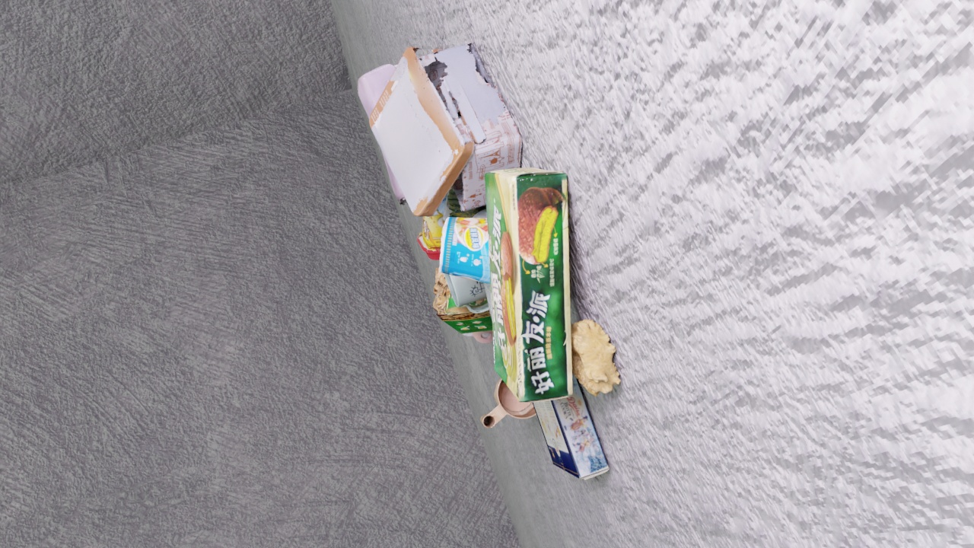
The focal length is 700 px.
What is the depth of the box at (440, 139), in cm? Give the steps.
Edges: (411, 47), (472, 209)
Real span ≈ 21.5 cm
Apparent span = √((472 - 411)² + (209 - 47)²) = 173 px
Depth = focal length · real span / apparent span = 700 · 21.5 / 173 = 87.0 cm
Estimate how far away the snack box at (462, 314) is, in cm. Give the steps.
Edges: (433, 291), (492, 329)
Real span ≈ 12.2 cm
Apparent span = √((492 - 433)² + (329 - 291)²) = 70 px
Depth = focal length · real span / apparent span = 700 · 12.2 / 70 = 122.0 cm
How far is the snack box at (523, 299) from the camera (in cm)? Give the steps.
Edges: (526, 168), (532, 401)
Real span ≈ 25.2 cm
Apparent span = √((532 - 526)² + (401 - 168)²) = 233 px
Depth = focal length · real span / apparent span = 700 · 25.2 / 233 = 75.7 cm
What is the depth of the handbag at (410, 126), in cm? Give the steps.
Edges: (380, 66), (432, 196)
Real span ≈ 21.2 cm
Apparent span = √((432 - 380)² + (196 - 66)²) = 140 px
Depth = focal length · real span / apparent span = 700 · 21.2 / 140 = 106.0 cm
